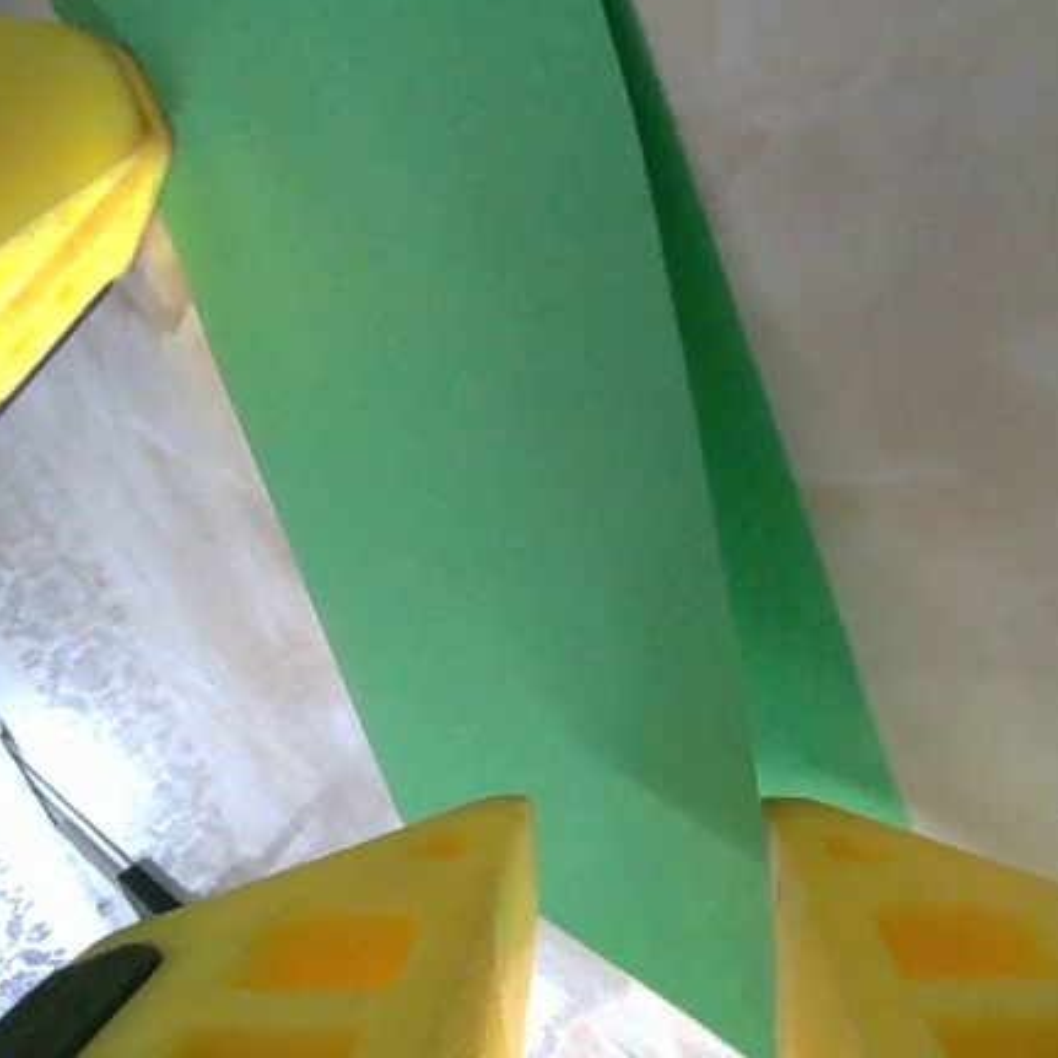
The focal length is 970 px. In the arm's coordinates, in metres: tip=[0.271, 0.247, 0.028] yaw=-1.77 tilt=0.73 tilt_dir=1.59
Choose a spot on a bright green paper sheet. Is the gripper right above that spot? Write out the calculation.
Bright green paper sheet: pixel (450, 258)
Going straight down, the gripper lands at: (746, 747)
Error right in the image ≈ -0.042 m
Error up in the image ≈ 0.045 m
Image right, in the arm's axes = (cos(yaw), sin(yaw)) = (cos(-1.77), sin(-1.77)) = (-0.198, -0.980)
Image up, in the arm's axes = (-sin(yaw), cos(yaw)) = (0.980, -0.198)
Move = error right × image right + error up × image up = -0.042 × (-0.198, -0.980) + 0.045 × (0.980, -0.198) = (0.052, 0.032) m
New position = tip + move = (0.271, 0.247) + (0.052, 0.032) = (0.323, 0.279) m
Length of the move = √(0.052² + 0.032²) = 0.061 m
Lined up (within 0.02 m)? 0.061 ≥ 0.02, so no
